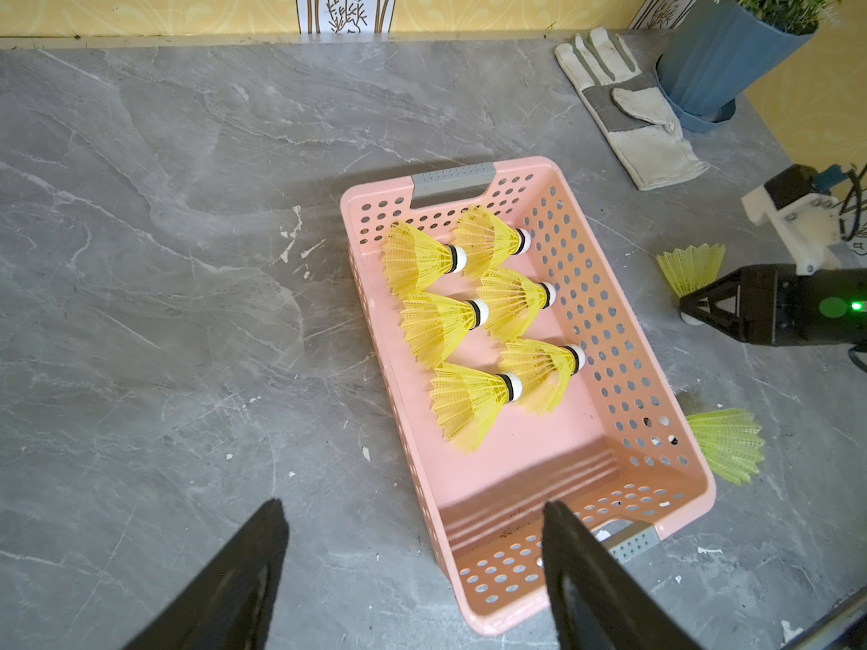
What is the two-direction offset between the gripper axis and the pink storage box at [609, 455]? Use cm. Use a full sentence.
To center the pink storage box at [609, 455] on the tool axis, the gripper moves 19 cm to the right and 18 cm down.
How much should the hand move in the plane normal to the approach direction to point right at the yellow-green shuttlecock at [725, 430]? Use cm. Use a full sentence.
The alignment correction needed for the yellow-green shuttlecock at [725, 430] in the gripper's frame is 30 cm to the right and 16 cm down.
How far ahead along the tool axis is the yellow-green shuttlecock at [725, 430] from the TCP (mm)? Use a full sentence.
The approach depth from the fingertips to the yellow-green shuttlecock at [725, 430] is about 201 mm.
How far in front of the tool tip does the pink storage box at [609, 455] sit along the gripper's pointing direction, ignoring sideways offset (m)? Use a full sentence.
Ignoring sideways offset, the pink storage box at [609, 455] is ahead of the fingertips along the gripper's axis by 0.19 m.
